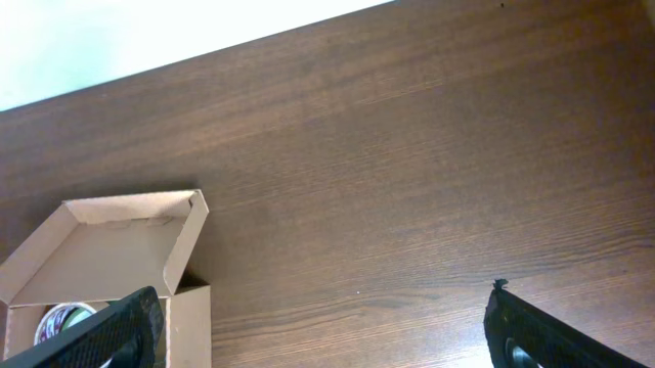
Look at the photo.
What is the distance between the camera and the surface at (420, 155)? 452 millimetres
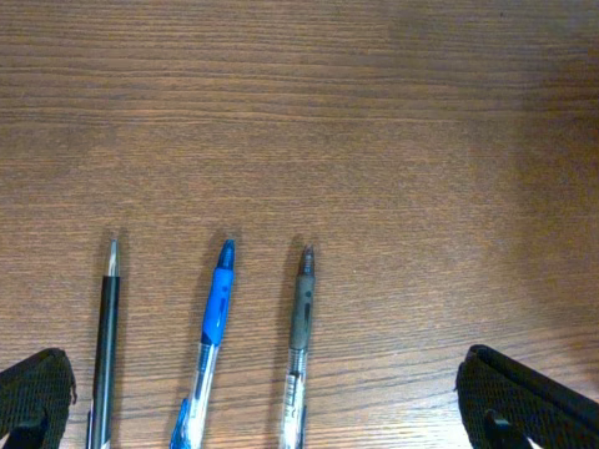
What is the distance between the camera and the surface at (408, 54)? 255 millimetres
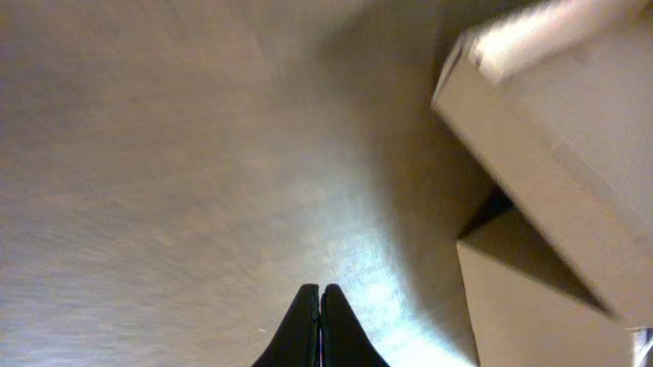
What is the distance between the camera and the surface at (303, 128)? 161 millimetres
